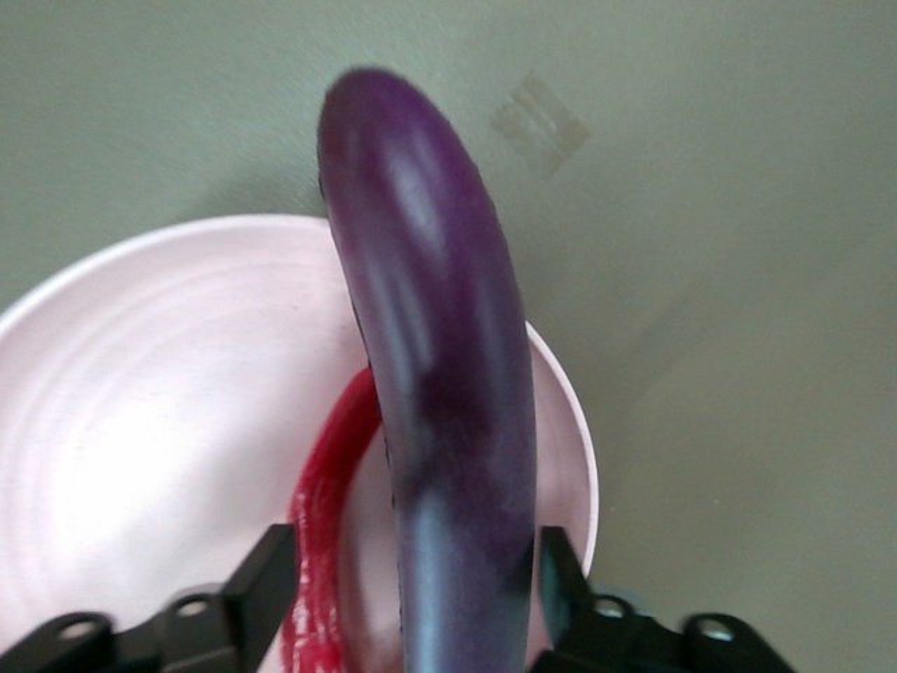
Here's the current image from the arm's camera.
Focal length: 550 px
fingers to the small pale scrap @ x=534, y=119 forward along the tool axis ... 3 centimeters
hand move to the round pink matte plate @ x=175, y=368 ... Left: 7 centimeters, up: 5 centimeters, forward: 1 centimeter
left or right from the fingertips to the thin red chili pepper @ x=313, y=630 ... Left
required lateral move for the small pale scrap @ x=534, y=119 ... Right
tool-frame up/down offset to the small pale scrap @ x=534, y=119 ... Up: 13 centimeters
wrist-cam fingertip alignment to the long glossy purple eggplant @ x=422, y=246 ... Right: 0 centimeters, up: 9 centimeters
the thin red chili pepper @ x=313, y=630 depth estimate ... 16 centimeters
